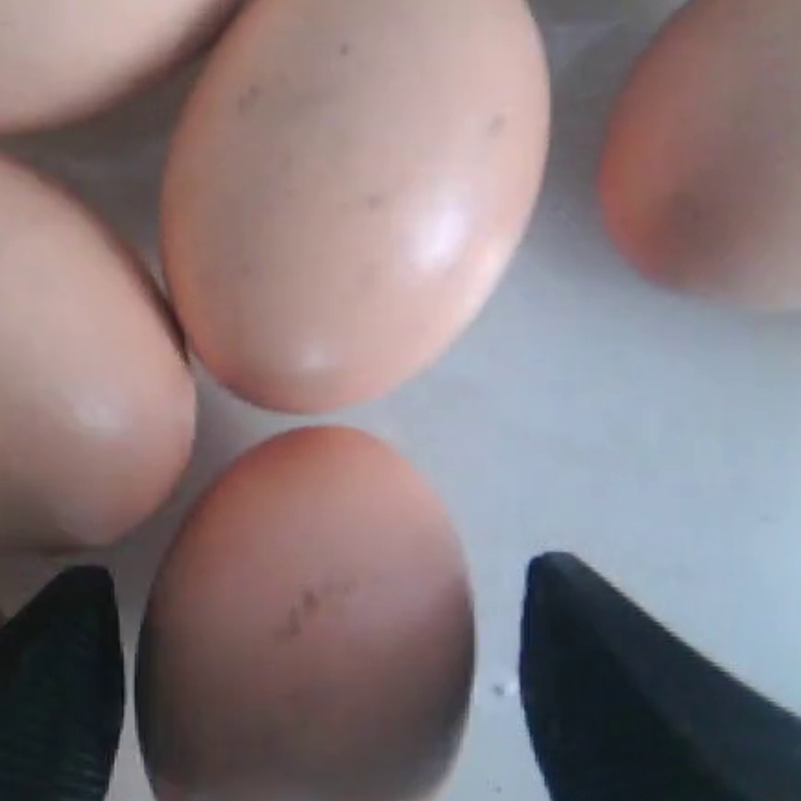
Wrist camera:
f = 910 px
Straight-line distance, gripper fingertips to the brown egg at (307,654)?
2.2cm
